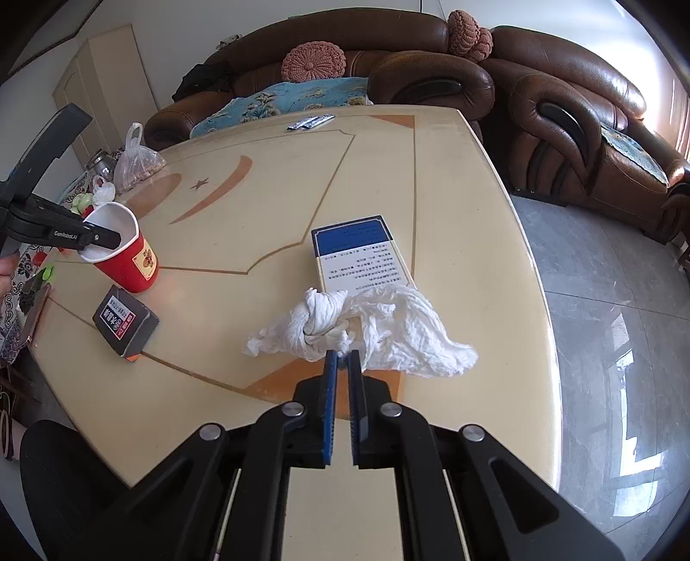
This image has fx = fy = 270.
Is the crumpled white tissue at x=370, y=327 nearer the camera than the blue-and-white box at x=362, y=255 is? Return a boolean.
True
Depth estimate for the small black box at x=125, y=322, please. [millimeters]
The depth is 178 mm.
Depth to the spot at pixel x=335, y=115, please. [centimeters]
50.3 cm, roughly.
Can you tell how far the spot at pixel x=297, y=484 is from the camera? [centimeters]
About 12.0 cm from the camera.
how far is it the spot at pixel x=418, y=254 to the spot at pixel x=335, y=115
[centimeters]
Somewhere around 47.5 cm.
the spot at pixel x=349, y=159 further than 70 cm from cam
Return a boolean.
False
